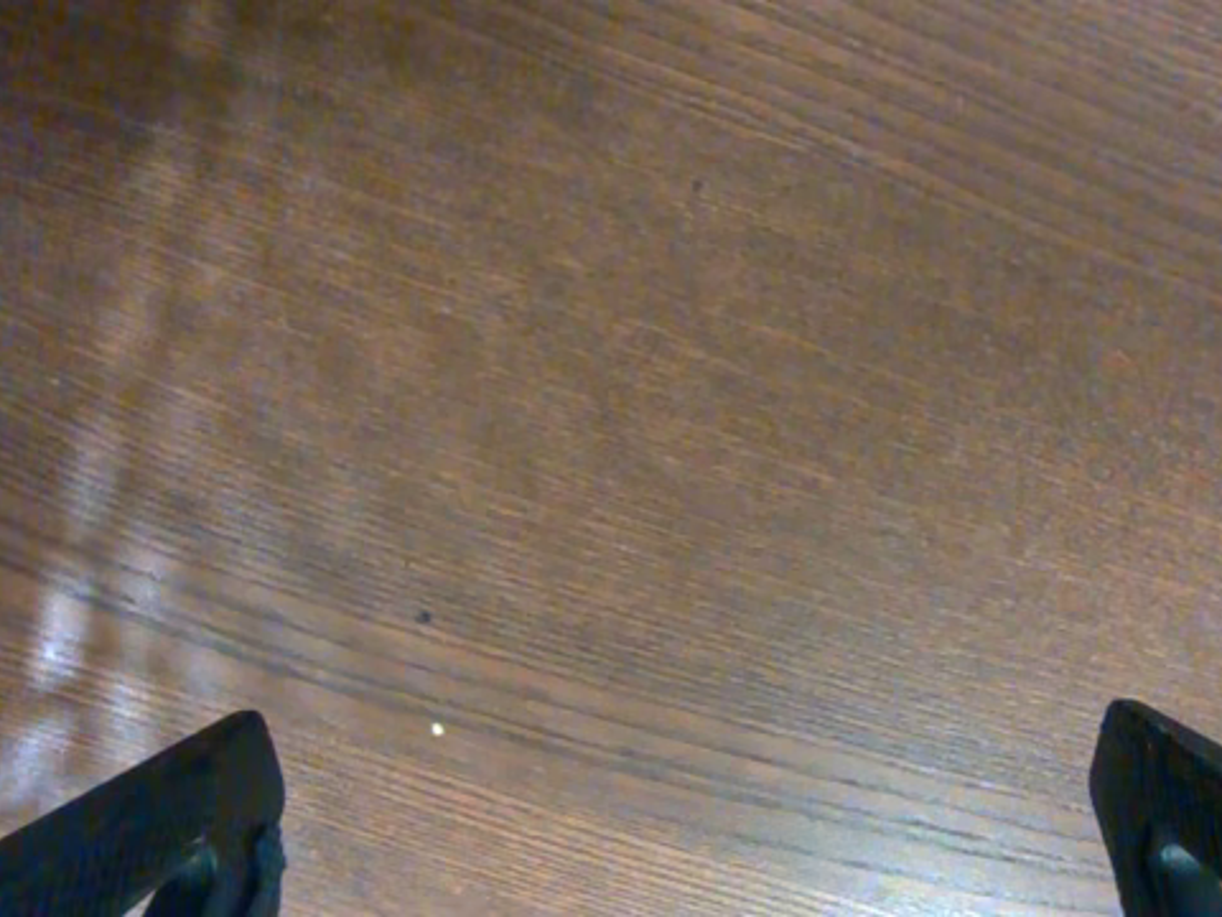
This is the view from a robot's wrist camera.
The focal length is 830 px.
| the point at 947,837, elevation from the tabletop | 0.0 cm |
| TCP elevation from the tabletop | 11.4 cm |
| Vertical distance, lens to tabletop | 20.7 cm |
